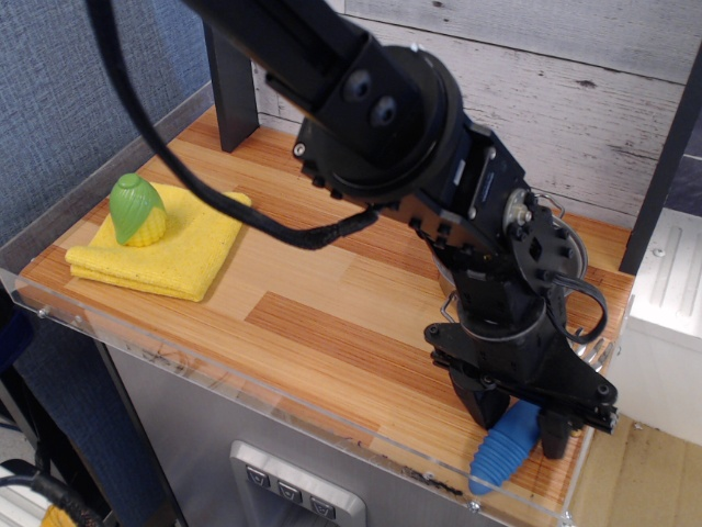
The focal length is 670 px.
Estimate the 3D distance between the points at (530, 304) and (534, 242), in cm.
4.4
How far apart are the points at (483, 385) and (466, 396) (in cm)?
1.2
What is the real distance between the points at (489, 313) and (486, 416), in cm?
11.4
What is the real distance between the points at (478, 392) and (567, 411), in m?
0.056
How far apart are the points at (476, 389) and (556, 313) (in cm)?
6.5
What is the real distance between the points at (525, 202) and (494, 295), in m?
0.047
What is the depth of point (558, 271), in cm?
29.5
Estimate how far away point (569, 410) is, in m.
0.325
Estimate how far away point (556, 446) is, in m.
0.347
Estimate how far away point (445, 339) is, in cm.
36.0
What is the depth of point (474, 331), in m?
0.302
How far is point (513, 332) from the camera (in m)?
0.295
